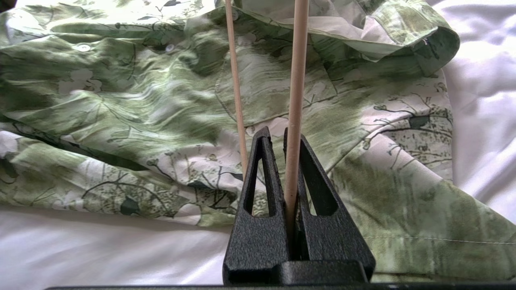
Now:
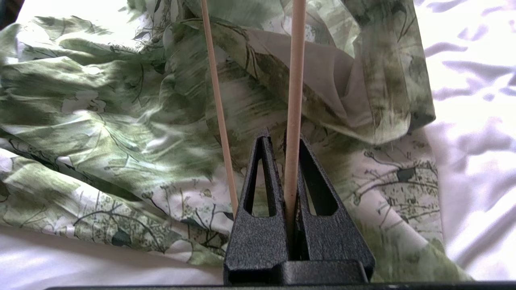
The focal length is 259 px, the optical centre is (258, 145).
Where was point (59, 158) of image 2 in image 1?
[62, 137]
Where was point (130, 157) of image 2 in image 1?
[132, 128]
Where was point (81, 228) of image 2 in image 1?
[89, 200]
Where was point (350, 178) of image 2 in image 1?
[359, 126]
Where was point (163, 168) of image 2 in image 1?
[166, 137]
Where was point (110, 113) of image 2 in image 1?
[107, 91]
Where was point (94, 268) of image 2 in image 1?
[107, 237]
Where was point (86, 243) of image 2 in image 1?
[96, 214]
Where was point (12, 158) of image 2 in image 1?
[17, 139]
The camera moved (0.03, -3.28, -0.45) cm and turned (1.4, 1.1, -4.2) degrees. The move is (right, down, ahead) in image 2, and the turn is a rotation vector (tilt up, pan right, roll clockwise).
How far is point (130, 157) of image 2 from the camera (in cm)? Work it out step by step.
Same point in image 1: (132, 128)
Lens distortion: small
With the camera's turn undone = (132, 128) rotated by (-1.4, -1.1, 4.2) degrees = (127, 125)
Shift in y = 125 - 157 = -32 px
Pixels from centre = 125 - 145 = -20 px
Depth = (focal length · move down - pixels from centre · move ahead) / shift = (259 · (-3.28) - (-20) · (-0.45)) / (-32) = (-849.52 - 9) / (-32) = -858.52 / (-32) = 26.8 cm
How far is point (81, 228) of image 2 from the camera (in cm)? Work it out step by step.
Same point in image 1: (89, 200)
Lens distortion: small
With the camera's turn undone = (89, 200) rotated by (-1.4, -1.1, 4.2) degrees = (77, 194)
Shift in y = 194 - 228 = -34 px
Pixels from centre = 194 - 145 = 49 px
Depth = (focal length · move down - pixels from centre · move ahead) / shift = (259 · (-3.28) - 49 · (-0.45)) / (-34) = (-849.52 - (-22.05)) / (-34) = -827.47 / (-34) = 24.3 cm
